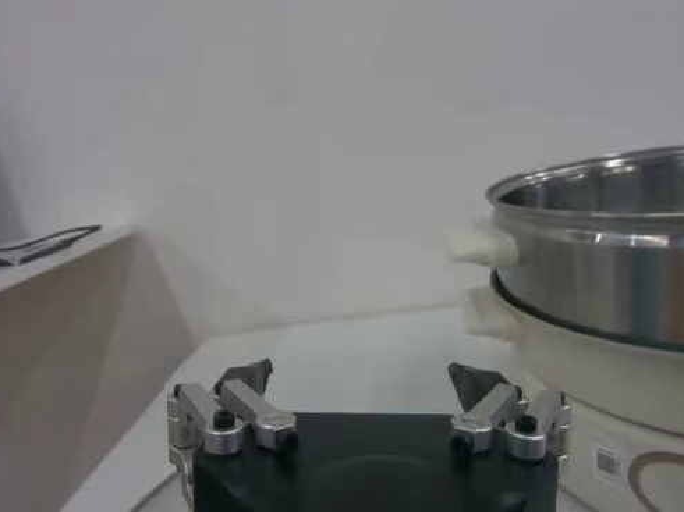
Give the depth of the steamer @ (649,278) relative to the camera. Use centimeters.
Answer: Close to 23.6 cm.
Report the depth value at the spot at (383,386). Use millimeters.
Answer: The depth is 537 mm.
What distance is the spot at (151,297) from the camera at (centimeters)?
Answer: It's roughly 77.5 cm from the lens.
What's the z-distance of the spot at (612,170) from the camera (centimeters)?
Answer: Maybe 43.9 cm.
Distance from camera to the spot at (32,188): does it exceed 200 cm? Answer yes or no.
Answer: No
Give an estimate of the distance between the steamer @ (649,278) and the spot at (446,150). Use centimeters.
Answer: I'd say 45.8 cm.
